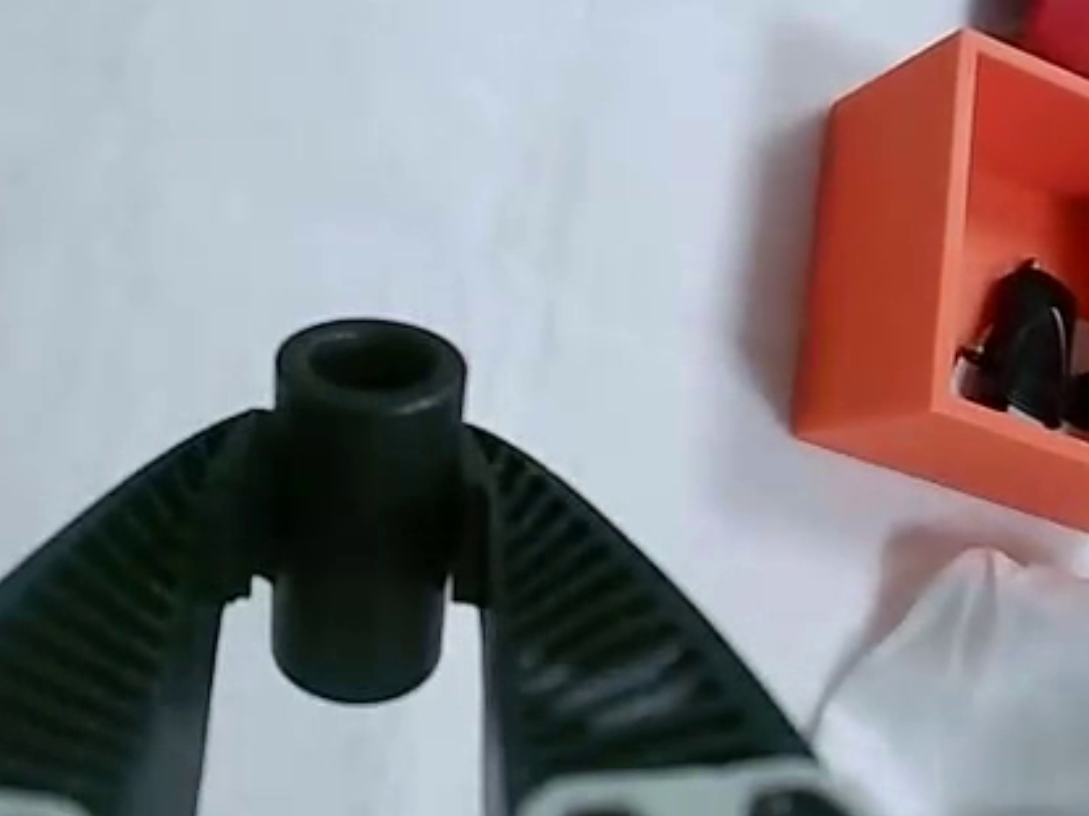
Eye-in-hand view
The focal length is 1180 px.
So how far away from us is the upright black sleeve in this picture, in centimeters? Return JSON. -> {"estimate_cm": 12.2}
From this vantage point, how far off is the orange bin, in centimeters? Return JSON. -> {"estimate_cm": 28.3}
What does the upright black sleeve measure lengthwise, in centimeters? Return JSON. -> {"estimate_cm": 4.2}
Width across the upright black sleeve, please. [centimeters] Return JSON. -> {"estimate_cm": 2.1}
